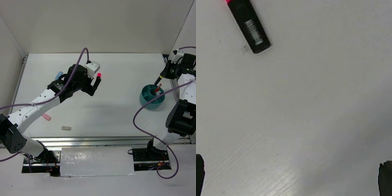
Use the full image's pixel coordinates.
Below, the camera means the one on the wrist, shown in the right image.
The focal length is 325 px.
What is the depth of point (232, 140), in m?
0.39
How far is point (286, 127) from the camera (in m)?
0.39
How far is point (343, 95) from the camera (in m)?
0.39
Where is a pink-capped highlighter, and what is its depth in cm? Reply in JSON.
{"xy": [245, 13], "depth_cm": 39.5}
